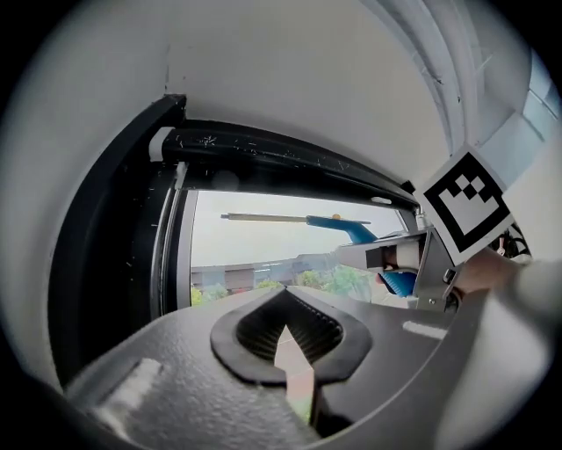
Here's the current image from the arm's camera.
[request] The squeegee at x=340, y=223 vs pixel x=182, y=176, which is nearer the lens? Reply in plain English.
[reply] The nearer one is pixel x=182, y=176.
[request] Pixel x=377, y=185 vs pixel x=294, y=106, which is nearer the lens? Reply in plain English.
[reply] The nearer one is pixel x=294, y=106.
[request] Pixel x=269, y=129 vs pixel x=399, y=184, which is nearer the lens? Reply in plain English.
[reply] The nearer one is pixel x=269, y=129.
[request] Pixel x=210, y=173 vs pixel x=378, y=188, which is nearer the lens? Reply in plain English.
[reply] The nearer one is pixel x=210, y=173.
